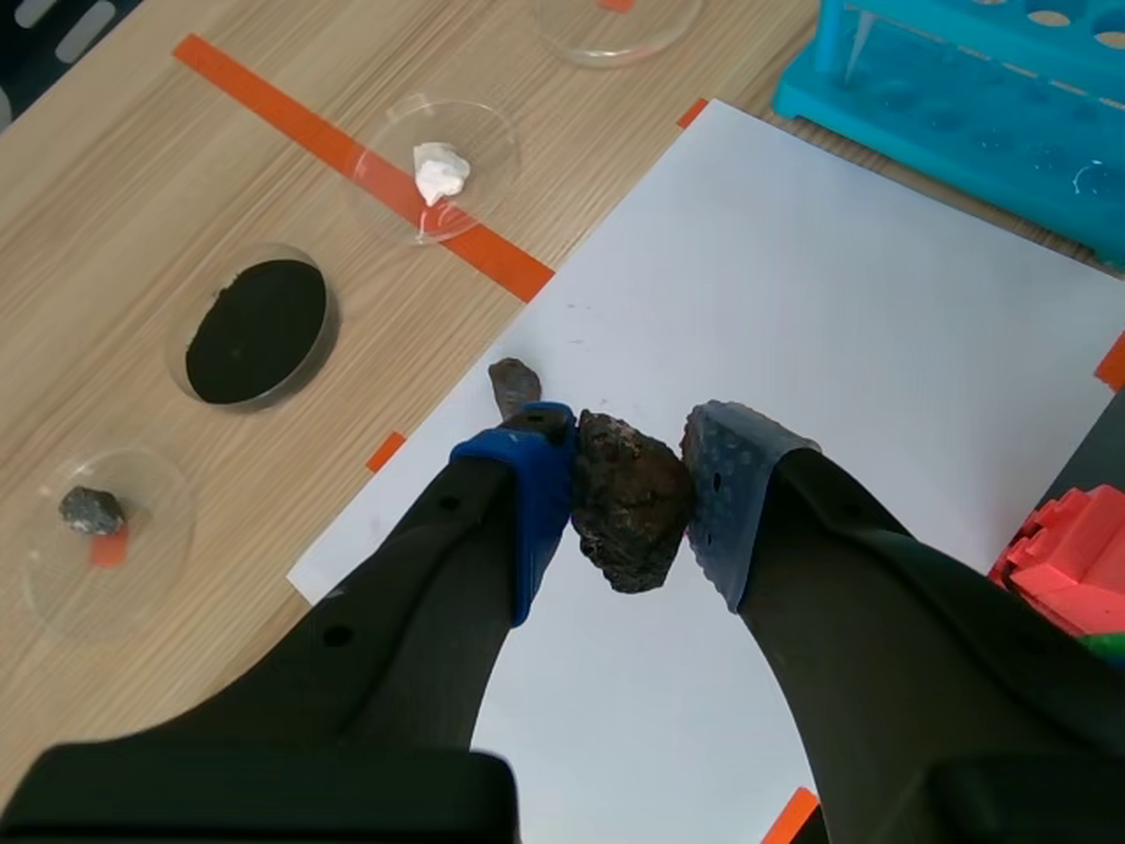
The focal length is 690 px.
- I want to know how far the smaller stone is from the camera.
- 280 millimetres
- So how long's the dark mineral?
- 35 millimetres
- Distance of the smaller stone near column 514, row 384 relative to the dark mineral near column 628, row 507?
- 149 millimetres
- For a two-finger grasp, how wide is the dark mineral?
- 25 millimetres
- Out of the white sheet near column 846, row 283 and the dark mineral, which is closer in?
- The dark mineral
